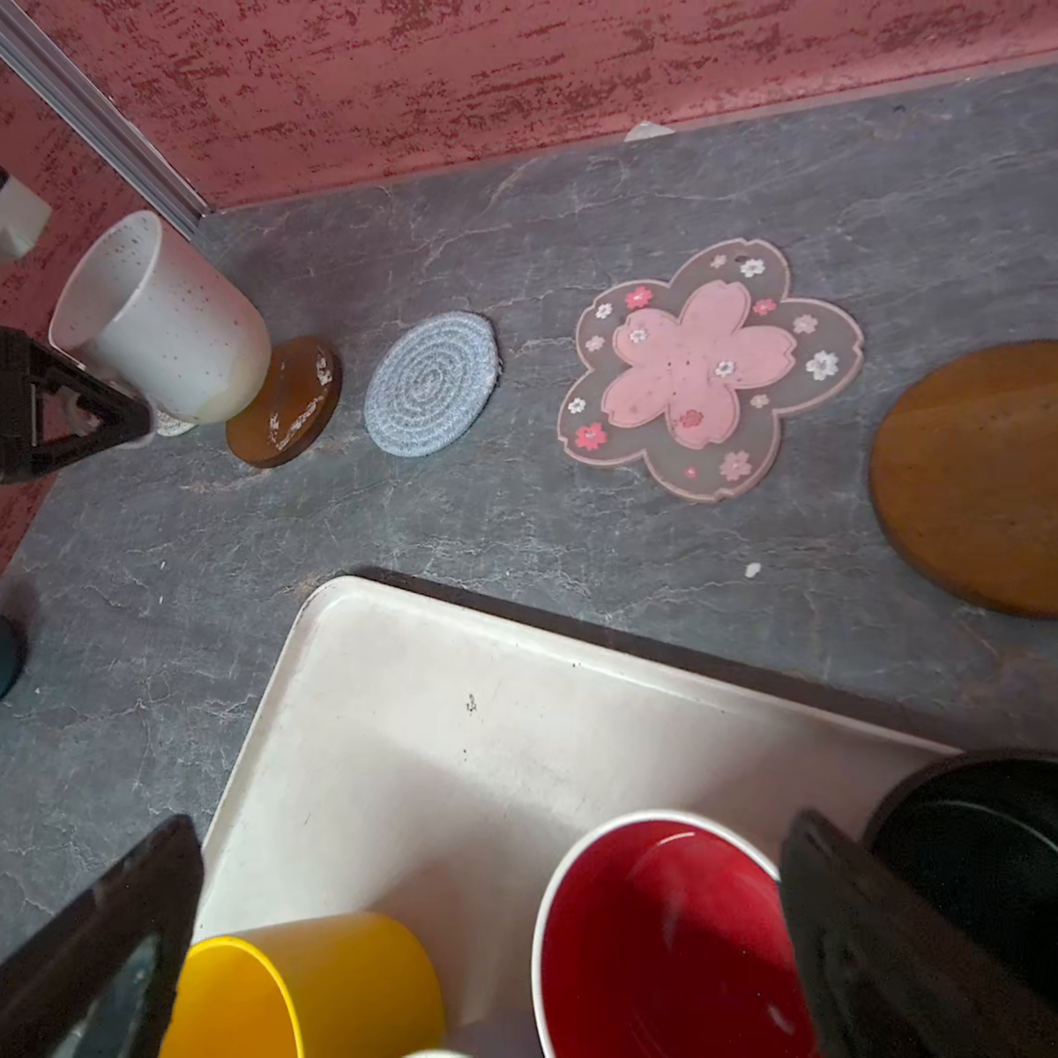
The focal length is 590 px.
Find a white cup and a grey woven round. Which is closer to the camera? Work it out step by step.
White cup: pixel (153, 317), depth ≈ 33.4 cm
Grey woven round: pixel (435, 376), depth ≈ 40.9 cm
Depths: 33.4 < 40.9
Closer to the camera: white cup
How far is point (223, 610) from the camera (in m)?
0.42
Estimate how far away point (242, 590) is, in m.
0.42
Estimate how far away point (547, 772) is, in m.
0.28
